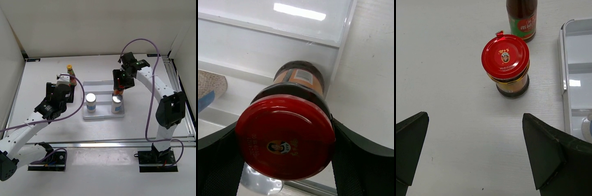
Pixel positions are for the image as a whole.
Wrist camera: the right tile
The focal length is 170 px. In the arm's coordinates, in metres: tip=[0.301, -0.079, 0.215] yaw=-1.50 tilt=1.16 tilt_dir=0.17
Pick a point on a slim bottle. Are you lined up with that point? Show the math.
Slim bottle: pixel (521, 13)
Spot straight below the gripper: (501, 132)
Gap right in the image ≈ 0.052 m
Gap up in the image ≈ 0.190 m
Image right, in the arm's axes = (cos(yaw), sin(yaw)) = (cos(-1.50), sin(-1.50)) = (0.071, -0.997)
Image up, in the arm's axes = (-sin(yaw), cos(yaw)) = (0.997, 0.071)
Move = gap right × image right + gap up × image up = 0.052 × (0.071, -0.997) + 0.190 × (0.997, 0.071) = (0.193, -0.038) m
Goal = tip + move = (0.301, -0.079) + (0.193, -0.038) = (0.494, -0.117) m
Distance to move = √(0.193² + (-0.038)²) = 0.197 m
Lined up (within 0.02 m)? 0.197 ≥ 0.02, so no
